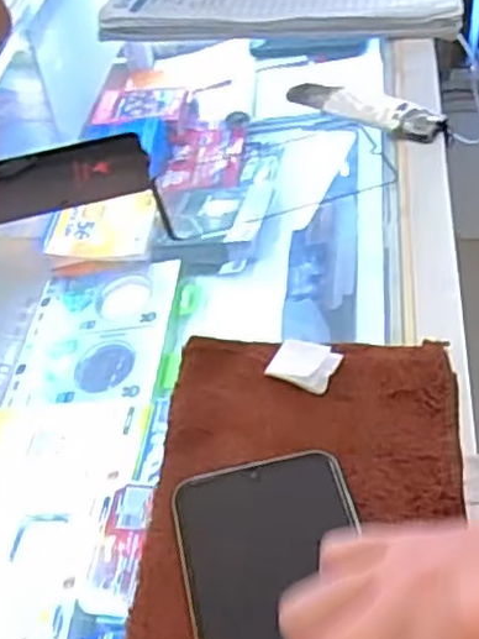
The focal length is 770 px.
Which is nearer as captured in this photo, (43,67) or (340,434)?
(340,434)

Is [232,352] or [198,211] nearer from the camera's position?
[232,352]

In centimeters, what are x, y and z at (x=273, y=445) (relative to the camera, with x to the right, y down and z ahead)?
(1.6, 6.0, 36.8)

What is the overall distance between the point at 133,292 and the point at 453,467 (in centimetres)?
51.6

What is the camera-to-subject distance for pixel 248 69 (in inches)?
41.53

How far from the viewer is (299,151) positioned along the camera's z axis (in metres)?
0.914

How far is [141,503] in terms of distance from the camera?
0.603 metres

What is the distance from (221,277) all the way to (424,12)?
33.0 centimetres

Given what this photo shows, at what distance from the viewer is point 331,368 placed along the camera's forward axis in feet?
1.281

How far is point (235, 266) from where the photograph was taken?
0.818m

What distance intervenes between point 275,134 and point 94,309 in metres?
0.334

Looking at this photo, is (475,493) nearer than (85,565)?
Yes

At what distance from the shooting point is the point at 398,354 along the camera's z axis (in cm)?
39.5

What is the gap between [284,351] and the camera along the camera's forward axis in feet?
1.305

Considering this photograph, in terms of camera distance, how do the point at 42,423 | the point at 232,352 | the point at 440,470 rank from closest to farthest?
the point at 440,470, the point at 232,352, the point at 42,423

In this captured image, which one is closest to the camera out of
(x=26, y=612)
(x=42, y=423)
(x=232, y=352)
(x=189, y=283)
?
(x=232, y=352)

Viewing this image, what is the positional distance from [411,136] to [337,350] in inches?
8.02

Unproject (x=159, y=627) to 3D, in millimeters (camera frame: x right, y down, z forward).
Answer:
(-32, 125, 314)

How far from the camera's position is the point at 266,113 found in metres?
1.113

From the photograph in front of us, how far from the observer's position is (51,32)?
103.7cm

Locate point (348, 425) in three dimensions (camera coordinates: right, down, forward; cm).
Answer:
(5.3, 5.1, 37.2)

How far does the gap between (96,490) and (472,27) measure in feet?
7.313

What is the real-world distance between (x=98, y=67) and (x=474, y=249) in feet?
4.119
